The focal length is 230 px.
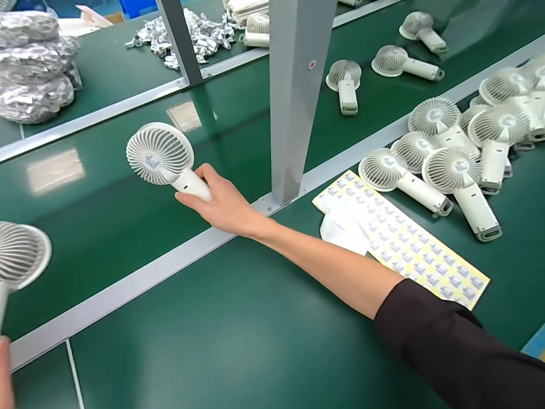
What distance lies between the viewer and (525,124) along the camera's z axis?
451mm

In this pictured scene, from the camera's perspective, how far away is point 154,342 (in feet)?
1.332

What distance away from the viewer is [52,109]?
0.555 meters

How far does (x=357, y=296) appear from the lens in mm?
315

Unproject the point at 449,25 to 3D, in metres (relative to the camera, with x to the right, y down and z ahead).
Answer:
(1.141, -1.152, 1.479)

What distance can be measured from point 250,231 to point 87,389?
0.331m

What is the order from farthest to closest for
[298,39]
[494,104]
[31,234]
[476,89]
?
[476,89]
[494,104]
[31,234]
[298,39]

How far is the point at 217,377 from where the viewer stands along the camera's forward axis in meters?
0.430

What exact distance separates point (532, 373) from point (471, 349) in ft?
0.130

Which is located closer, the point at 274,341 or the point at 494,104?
the point at 274,341

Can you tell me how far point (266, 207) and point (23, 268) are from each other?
0.355m

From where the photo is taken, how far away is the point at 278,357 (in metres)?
0.457

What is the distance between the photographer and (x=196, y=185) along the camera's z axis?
360 millimetres

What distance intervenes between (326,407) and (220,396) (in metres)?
0.191

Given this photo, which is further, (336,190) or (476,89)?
(476,89)

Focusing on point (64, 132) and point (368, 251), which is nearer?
point (368, 251)

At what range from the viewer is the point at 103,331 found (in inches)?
14.40

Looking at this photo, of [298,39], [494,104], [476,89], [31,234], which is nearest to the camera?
[298,39]

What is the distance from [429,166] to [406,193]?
6.5 cm

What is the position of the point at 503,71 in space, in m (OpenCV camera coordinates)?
(0.537, -0.310, 0.533)

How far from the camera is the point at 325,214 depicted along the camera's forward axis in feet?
1.437

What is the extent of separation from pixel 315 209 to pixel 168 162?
274 mm

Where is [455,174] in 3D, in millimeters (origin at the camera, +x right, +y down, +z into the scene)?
(335, -54, 420)
